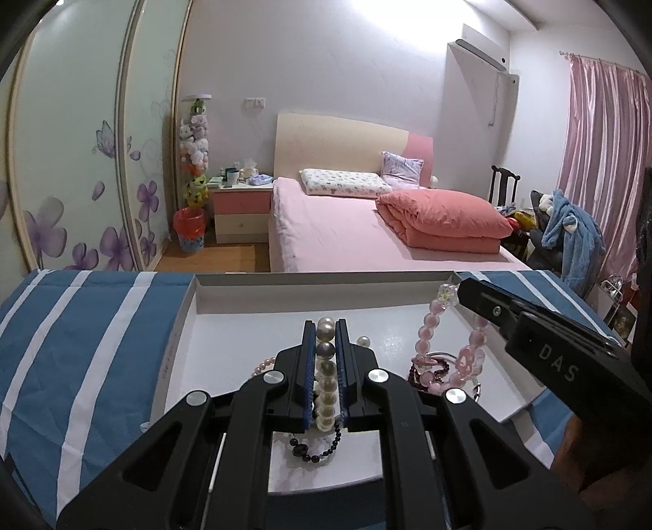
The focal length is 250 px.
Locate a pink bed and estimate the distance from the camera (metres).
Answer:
[366,236], 1.239 metres

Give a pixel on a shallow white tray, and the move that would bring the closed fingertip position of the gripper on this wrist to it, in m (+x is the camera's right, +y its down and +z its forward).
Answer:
(253, 338), offset (-0.068, 0.035, 0.095)

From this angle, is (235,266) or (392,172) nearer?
(235,266)

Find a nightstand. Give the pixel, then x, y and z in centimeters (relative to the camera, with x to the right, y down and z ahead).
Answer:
(241, 212), at (-63.7, -39.7, 180.7)

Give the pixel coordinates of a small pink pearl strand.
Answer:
(263, 365)

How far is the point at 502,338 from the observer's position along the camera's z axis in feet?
0.741

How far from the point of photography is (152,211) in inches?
56.91

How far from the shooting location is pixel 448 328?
264 millimetres

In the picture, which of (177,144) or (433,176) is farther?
(433,176)

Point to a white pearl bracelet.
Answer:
[326, 383]

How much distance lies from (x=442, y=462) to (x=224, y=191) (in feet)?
6.304

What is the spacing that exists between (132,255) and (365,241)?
1378 mm

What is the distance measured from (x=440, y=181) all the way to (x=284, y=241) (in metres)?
2.063

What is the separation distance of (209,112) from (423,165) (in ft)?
6.541

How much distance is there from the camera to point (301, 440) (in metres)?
0.144

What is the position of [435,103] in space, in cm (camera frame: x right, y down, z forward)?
(110.4, -161.3, 196.3)

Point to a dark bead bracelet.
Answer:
(313, 446)

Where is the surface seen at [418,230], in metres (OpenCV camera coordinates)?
(0.451, -0.164, 1.150)

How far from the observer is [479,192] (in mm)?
2585

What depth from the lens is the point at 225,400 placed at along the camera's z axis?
0.067 metres

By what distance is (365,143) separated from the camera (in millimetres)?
1998

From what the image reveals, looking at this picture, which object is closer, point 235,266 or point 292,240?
point 292,240

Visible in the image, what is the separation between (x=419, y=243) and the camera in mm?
1181
